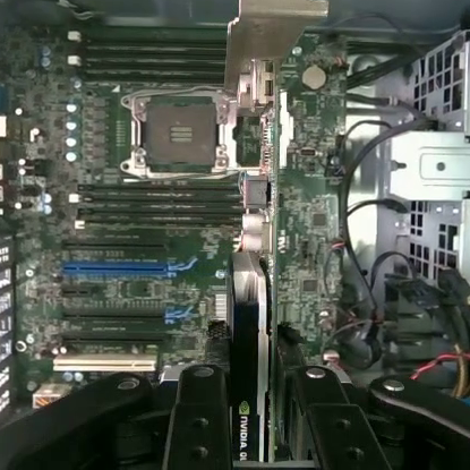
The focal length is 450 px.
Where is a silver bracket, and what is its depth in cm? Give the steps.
Pixel: (434, 164)
Opposite edges: (450, 133), (450, 199)
Size in pixels = 199 - 133 = 66 px
True size ~ 4.7 cm
Distance = focal length * true size / size in pixels = 450 * 4.7 / 66 = 32.0 cm
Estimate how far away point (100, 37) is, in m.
0.38
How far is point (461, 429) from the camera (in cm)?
8.3
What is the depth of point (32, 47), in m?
0.38
